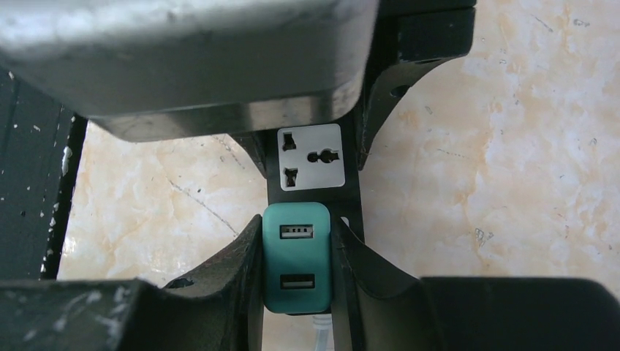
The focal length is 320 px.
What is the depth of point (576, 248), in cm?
19.9
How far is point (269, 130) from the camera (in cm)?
17.0
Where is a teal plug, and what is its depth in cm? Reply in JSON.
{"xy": [295, 221], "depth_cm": 11.6}
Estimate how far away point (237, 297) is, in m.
0.07
